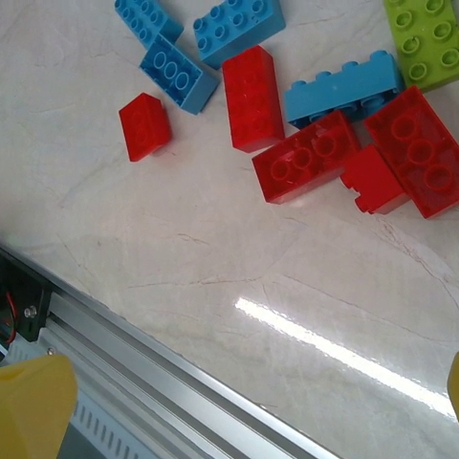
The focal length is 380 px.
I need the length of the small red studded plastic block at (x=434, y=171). Approximately 6.3 centimetres.
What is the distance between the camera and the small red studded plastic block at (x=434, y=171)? Roughly 18.9 centimetres from the viewpoint.
